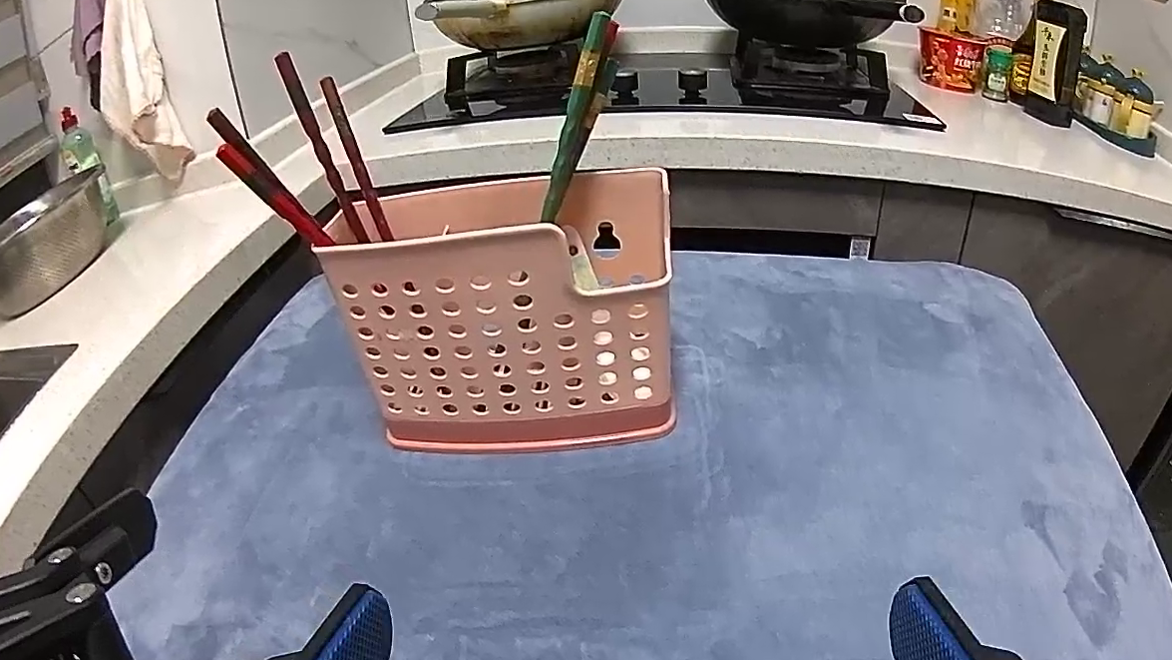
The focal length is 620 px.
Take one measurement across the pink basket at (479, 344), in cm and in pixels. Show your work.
True size ≈ 15.8 cm
Edges: (489, 181), (512, 450)
Size in pixels = sqrt((512 - 489)^2 + (450 - 181)^2) = 270 px
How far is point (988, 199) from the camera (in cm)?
63.3
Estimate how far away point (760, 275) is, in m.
0.50
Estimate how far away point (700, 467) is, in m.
0.35
